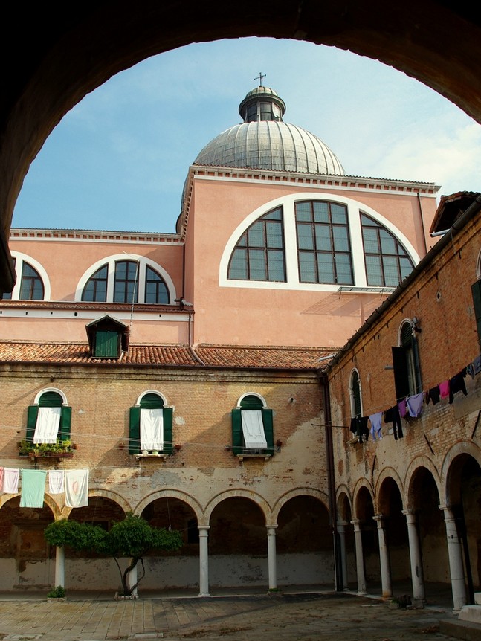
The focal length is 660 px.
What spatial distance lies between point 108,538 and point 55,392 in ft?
15.6

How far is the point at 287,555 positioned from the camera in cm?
2230

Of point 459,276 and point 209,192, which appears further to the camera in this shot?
point 209,192

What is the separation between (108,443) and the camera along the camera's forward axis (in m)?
20.1

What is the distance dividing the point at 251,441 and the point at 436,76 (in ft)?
50.7

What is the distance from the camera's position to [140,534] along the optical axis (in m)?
18.2

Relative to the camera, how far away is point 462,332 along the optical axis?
12.4m

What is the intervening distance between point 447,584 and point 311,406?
6587mm

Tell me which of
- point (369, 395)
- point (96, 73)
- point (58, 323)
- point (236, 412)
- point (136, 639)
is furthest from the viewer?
point (58, 323)

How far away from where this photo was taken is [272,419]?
21040mm

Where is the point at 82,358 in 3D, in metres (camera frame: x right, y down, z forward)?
(-5.08, 1.23, 21.37)

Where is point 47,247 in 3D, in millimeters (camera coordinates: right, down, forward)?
(-8568, -3220, 29785)

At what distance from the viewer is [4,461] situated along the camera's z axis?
1949 centimetres

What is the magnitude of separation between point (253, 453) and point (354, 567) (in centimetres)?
568

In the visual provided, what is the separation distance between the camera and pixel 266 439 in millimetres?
20656

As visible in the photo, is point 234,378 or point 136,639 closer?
point 136,639

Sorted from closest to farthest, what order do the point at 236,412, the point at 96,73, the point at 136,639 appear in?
the point at 96,73 → the point at 136,639 → the point at 236,412

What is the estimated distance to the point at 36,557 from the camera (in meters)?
21.7

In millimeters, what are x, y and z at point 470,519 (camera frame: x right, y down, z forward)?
(6013, 5206, 17120)

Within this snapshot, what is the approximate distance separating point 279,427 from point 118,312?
8884 millimetres

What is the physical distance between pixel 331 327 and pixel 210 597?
11.8m

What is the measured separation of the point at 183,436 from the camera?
20.4 metres

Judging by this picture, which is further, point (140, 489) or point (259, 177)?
point (259, 177)
